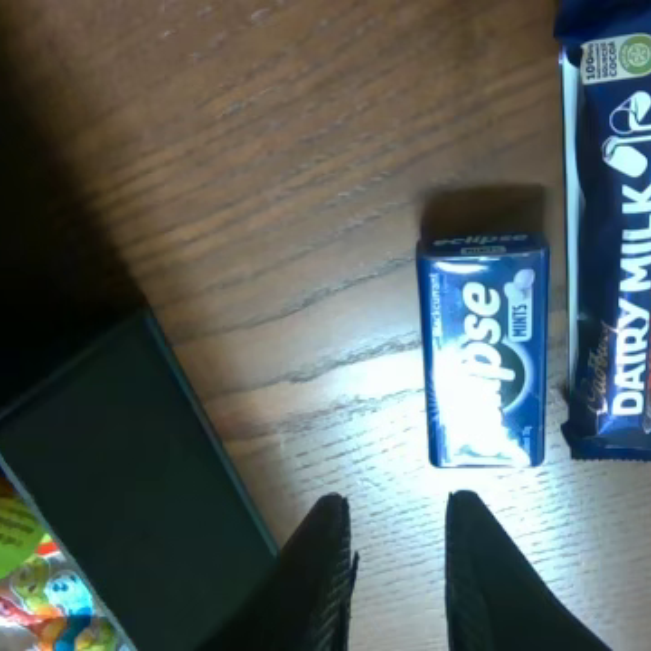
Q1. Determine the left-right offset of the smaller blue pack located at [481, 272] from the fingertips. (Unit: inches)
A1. right by 1.0

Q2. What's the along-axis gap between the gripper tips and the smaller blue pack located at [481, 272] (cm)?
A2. 9.0

